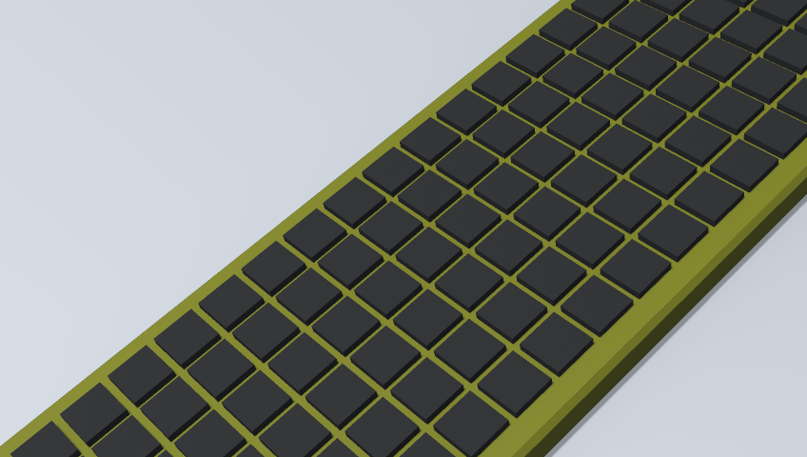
Prompt: Tell me the distance from the camera to the keyboard at pixel x=481, y=252. [inches] No need to be exact.
Response: 15

Prompt: Guess how far the spot at pixel x=532, y=62 is from the lens. [inches] No need to be exact.
Response: 18

Prompt: For this image, determine the depth of the spot at pixel x=377, y=238. [inches] No need to be exact.
Response: 16

Prompt: How far back from the lens is the spot at pixel x=684, y=335, in inches? No need to be exact.
Response: 15

Prompt: Range to the spot at pixel x=325, y=129, in inches? No need to be exact.
Response: 18

